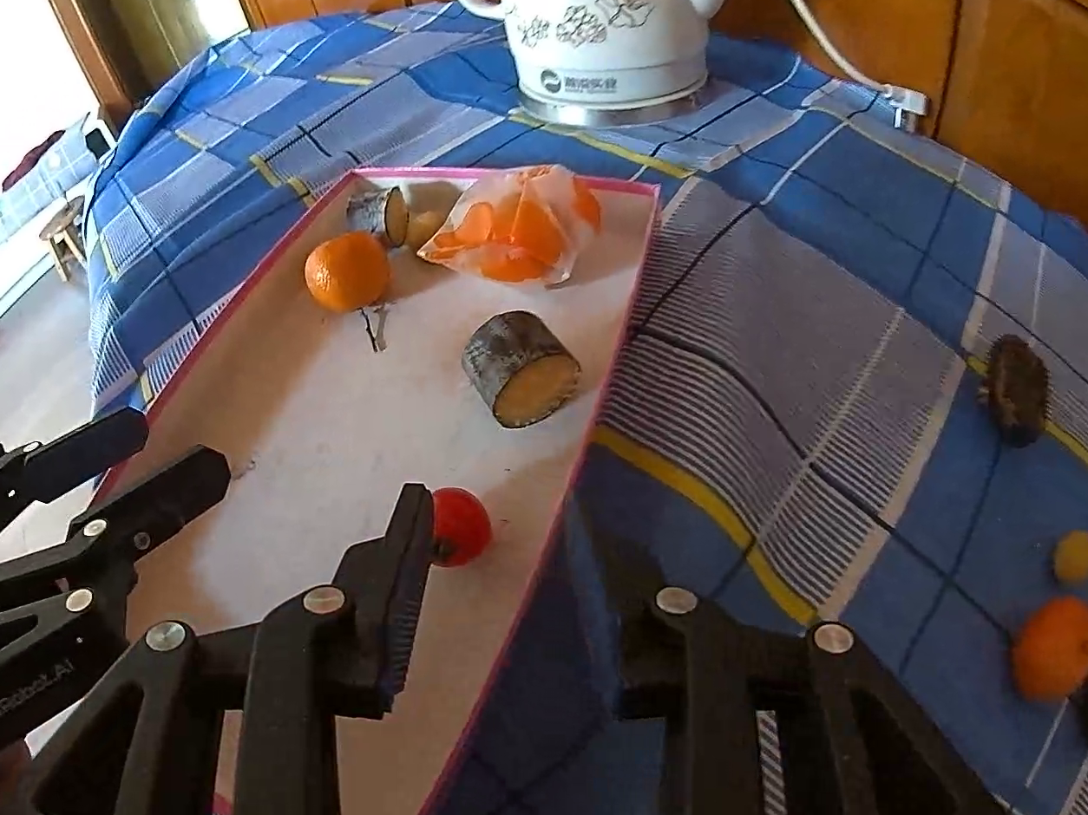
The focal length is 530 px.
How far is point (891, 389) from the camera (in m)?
0.183
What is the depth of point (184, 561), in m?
0.188
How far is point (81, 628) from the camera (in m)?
0.072
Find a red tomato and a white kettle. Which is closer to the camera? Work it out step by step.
Red tomato: pixel (465, 526), depth ≈ 15.9 cm
White kettle: pixel (598, 3), depth ≈ 27.5 cm
Compare the depths: 15.9 < 27.5
Answer: red tomato
